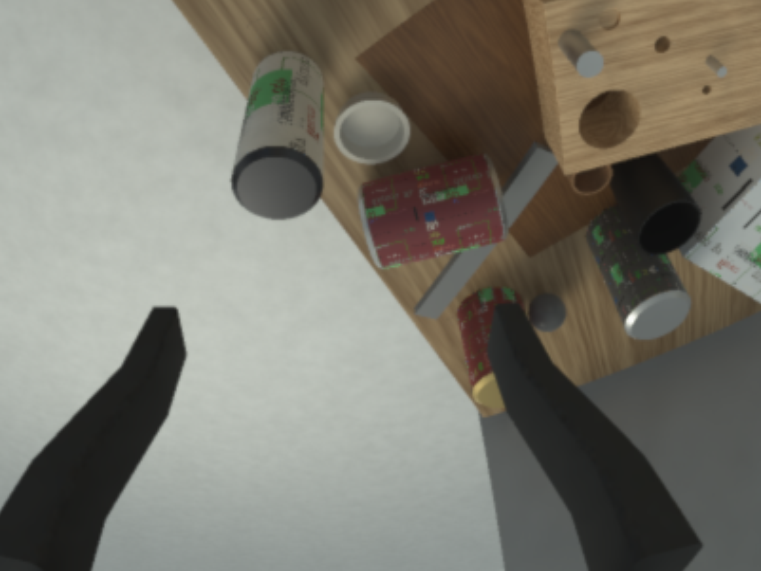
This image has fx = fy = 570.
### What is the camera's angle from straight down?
approximately 48 degrees

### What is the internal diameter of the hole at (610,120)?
approximately 5.2 cm

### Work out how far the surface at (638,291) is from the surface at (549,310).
approximately 13.6 cm

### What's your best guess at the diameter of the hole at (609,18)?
approximately 1.7 cm

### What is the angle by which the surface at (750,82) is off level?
approximately 0 degrees

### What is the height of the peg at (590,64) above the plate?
approximately 3.4 cm

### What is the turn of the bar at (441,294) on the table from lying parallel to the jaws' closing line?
approximately 68 degrees

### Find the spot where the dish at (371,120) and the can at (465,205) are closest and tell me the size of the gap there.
approximately 1.4 cm

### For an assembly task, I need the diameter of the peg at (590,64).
approximately 1.9 cm

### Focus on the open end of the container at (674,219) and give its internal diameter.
approximately 5.9 cm

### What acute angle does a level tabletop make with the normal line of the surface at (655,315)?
approximately 89 degrees

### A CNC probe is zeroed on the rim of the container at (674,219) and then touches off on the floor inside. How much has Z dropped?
approximately 7.2 cm

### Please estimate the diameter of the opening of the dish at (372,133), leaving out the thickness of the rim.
approximately 5.0 cm

